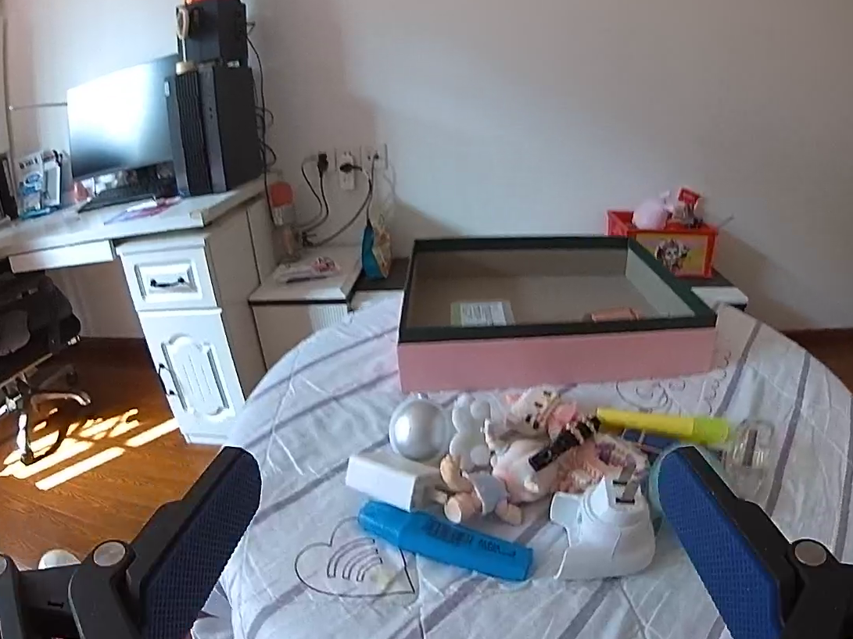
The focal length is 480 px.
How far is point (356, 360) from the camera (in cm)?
44.1
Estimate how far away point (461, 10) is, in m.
1.302
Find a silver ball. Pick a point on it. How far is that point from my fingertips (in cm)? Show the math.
Where the fingertips would meet: at (454, 436), depth ≈ 13.1 cm
Silver ball: at (417, 426), depth ≈ 30.9 cm
Forward = object depth - fingertip depth = 30.9 - 13.1 = 17.8 cm
Right of the fingertips ≈ -2.5 cm
Down from the fingertips ≈ 4.1 cm
Distance = √(forward² + right² + down²) = √(17.8² + (-2.5)² + 4.1²) = 18.4 cm
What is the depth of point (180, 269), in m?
1.078
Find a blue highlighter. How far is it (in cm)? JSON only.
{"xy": [417, 533], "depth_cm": 24.9}
